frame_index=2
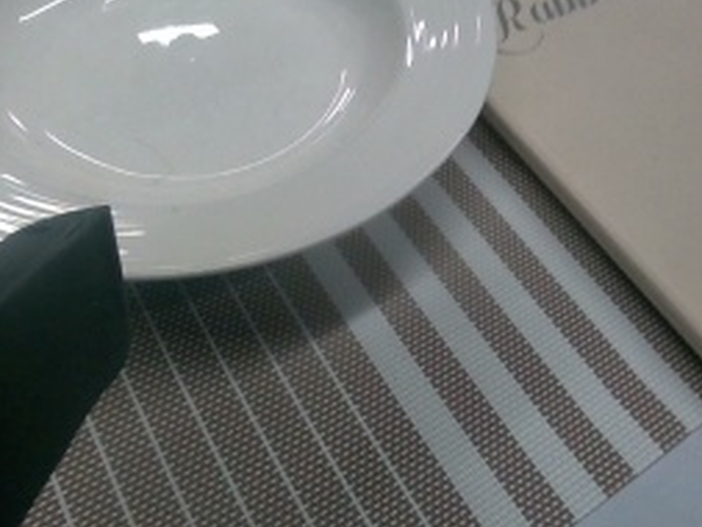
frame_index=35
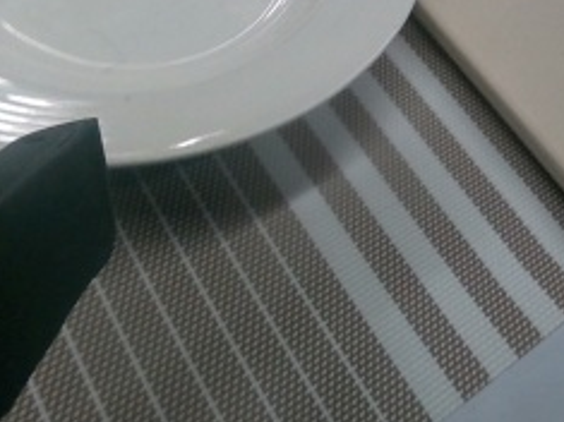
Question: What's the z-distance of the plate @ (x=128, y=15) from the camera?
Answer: 0.197 m

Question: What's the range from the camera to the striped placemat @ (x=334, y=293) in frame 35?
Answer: 0.164 m

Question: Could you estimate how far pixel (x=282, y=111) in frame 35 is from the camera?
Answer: 0.149 m

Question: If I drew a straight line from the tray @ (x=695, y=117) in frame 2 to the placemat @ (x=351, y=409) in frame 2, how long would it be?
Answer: 0.181 m

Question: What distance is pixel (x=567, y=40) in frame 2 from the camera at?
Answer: 0.253 m

